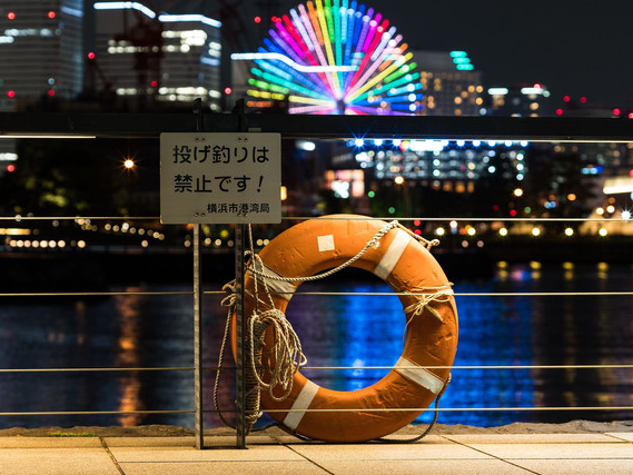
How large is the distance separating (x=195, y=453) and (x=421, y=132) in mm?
1963

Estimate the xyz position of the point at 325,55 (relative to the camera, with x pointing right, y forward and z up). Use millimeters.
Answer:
(364, 48552, 7446)

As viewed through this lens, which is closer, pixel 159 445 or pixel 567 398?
pixel 159 445

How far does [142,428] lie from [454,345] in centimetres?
189

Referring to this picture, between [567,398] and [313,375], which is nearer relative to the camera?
[567,398]

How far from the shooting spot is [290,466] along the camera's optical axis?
5.26 metres

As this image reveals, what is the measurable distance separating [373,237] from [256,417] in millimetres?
1097

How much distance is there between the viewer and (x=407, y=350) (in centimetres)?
608

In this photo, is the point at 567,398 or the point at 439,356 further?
the point at 567,398

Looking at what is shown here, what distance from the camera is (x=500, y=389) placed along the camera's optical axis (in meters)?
19.4

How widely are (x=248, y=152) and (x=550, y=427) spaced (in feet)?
9.37

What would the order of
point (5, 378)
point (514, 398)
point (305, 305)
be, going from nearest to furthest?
1. point (514, 398)
2. point (5, 378)
3. point (305, 305)

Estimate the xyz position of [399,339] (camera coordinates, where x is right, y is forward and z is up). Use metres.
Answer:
(2.19, 31.18, -2.69)

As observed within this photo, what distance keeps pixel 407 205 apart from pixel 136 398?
57.9 metres

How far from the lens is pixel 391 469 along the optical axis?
518 centimetres

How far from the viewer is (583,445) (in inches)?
236

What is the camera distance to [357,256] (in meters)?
6.12

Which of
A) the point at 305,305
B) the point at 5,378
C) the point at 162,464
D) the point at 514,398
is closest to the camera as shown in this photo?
the point at 162,464

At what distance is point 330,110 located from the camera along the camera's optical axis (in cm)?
5035

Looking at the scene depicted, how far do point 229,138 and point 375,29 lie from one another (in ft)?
143

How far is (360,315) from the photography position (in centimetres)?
4194

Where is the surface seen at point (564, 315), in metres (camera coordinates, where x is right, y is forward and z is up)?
(8.84, 42.28, -2.77)

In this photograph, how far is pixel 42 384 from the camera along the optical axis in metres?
22.0
